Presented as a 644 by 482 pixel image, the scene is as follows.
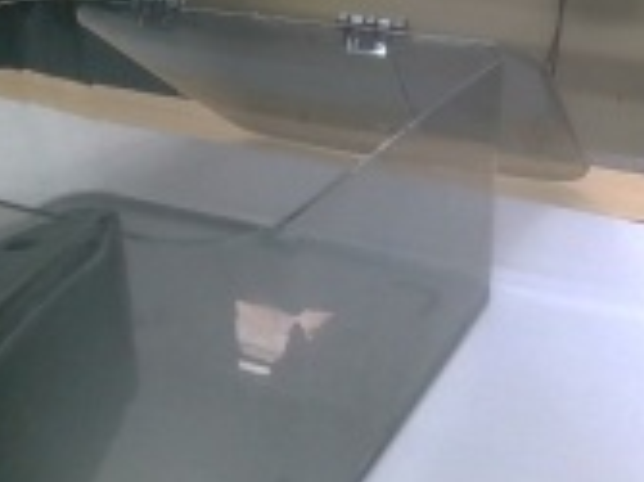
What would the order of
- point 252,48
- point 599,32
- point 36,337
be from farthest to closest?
point 599,32
point 252,48
point 36,337

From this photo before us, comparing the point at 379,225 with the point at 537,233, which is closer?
the point at 379,225

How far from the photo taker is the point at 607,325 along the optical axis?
30.2 cm

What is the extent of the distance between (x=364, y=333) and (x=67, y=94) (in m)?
0.246

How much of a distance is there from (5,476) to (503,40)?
1.508 meters

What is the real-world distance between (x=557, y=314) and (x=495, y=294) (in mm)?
27

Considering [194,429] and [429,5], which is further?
[429,5]

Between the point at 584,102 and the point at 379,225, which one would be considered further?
the point at 584,102

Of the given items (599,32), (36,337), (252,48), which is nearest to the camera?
(36,337)

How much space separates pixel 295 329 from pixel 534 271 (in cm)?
17.3

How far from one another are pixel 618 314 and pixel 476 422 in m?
0.081

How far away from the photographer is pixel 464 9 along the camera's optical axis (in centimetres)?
149.9

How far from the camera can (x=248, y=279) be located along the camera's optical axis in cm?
18.4

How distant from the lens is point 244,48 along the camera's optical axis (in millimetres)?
357

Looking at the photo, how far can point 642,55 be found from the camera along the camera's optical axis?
1.382m

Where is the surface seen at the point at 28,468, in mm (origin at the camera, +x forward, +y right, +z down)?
(77, -24, 19)

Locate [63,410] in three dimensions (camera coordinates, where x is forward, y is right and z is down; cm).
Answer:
(8.2, -2.3, 1.5)

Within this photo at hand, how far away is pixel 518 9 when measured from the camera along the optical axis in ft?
4.744

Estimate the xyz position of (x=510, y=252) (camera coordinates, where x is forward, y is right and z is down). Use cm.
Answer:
(35.7, 8.3, 0.5)

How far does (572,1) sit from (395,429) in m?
1.292

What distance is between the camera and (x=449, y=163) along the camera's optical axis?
255mm

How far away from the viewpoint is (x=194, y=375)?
0.642ft

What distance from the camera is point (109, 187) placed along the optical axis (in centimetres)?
43.4
